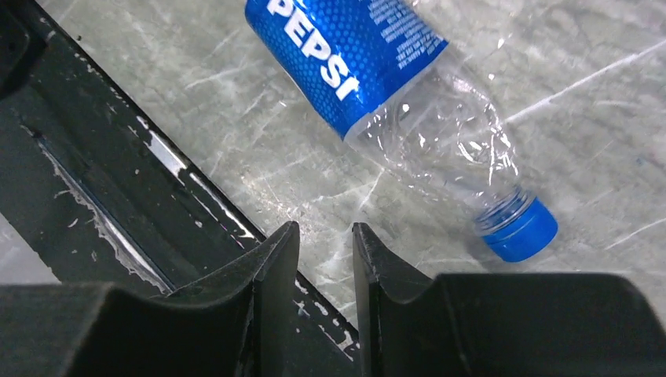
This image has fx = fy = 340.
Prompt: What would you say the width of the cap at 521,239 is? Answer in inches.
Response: 0.7in

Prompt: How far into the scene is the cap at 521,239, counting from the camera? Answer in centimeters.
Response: 14.6cm

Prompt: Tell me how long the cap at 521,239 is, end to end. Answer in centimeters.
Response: 2.9cm

